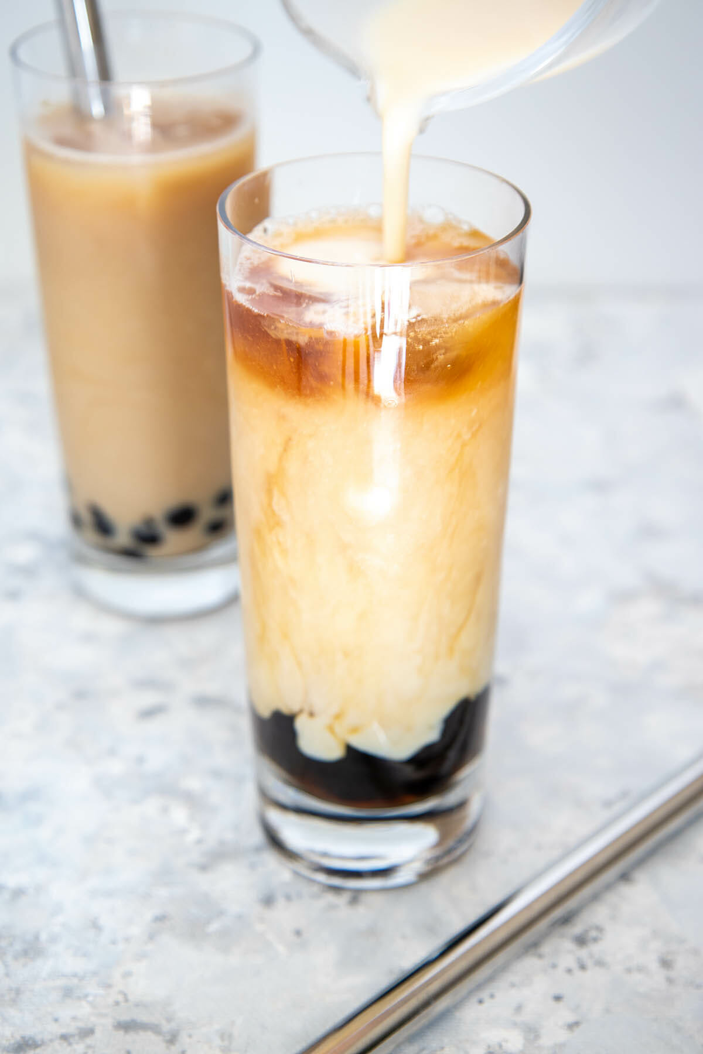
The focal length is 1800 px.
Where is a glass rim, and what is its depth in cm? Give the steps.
Pixel: (382, 263)
Endpoints: (217, 208), (531, 214)
Size in the image = √((531 − 217)² + (214 − 208)²) = 314 px
Physical size ≈ 6.6 cm
Distance from the camera = focal length × physical size / size in the image = 1800 × 6.6 / 314 = 37.8 cm
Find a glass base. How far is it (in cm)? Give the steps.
Pixel: (368, 832)
Endpoints: (265, 832), (473, 832)
Size in the image = 473 − 265 = 208 px
Physical size ≈ 5.0 cm
Distance from the camera = focal length × physical size / size in the image = 1800 × 5.0 / 208 = 43.3 cm
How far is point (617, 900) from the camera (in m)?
0.425
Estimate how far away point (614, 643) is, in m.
0.506
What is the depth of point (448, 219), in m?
0.400
